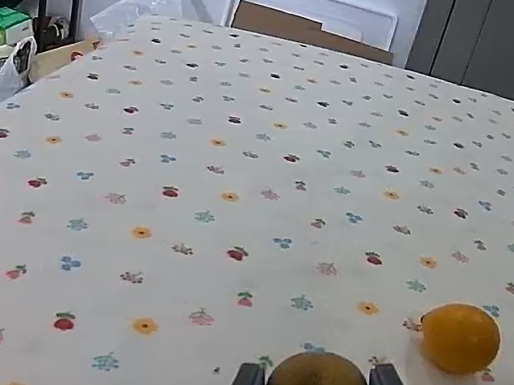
**Suppose a half-photo thumbnail must include the small orange fruit @ (459, 336). Which half, left or right, should it show?
Options: right | left**
right

**After turning this image 90 degrees to the left, is the small orange fruit @ (459, 336) in the top or bottom half?
Options: top | bottom**
top

